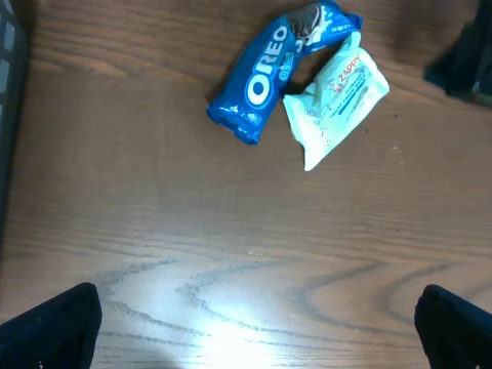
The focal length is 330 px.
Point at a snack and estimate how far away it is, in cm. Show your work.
Location: (328, 111)
Edge pixels: (294, 136), (373, 61)
Size in the image = sqrt((373 - 294)**2 + (136 - 61)**2) = 109 px
True size ~ 10.6 cm
Depth = focal length * true size / size in the image = 330 * 10.6 / 109 = 32.1 cm
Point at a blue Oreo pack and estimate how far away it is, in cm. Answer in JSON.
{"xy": [317, 26], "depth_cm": 31.8}
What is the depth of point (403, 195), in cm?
37.6
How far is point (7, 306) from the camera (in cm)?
31.9
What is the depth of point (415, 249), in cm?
37.7
